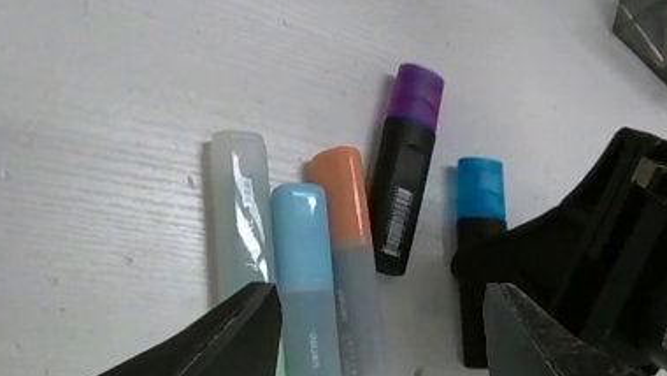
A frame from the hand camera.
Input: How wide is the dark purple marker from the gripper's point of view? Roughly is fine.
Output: 1 inch.
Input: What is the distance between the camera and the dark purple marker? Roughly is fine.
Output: 13 inches.
